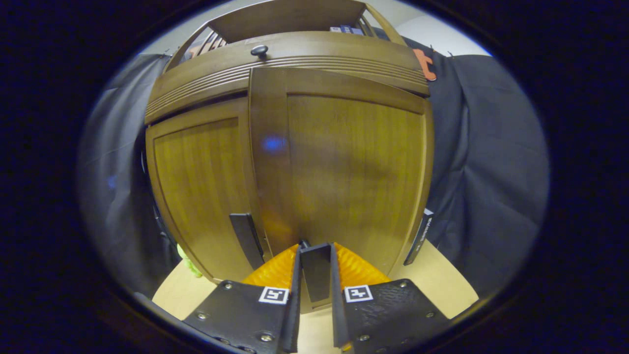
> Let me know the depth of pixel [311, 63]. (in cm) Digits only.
14
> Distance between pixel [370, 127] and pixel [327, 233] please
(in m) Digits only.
0.15
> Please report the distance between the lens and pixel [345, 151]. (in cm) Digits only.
16
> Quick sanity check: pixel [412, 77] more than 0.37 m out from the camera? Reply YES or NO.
NO
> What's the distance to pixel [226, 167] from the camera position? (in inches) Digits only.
7
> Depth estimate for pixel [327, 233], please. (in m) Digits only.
0.18
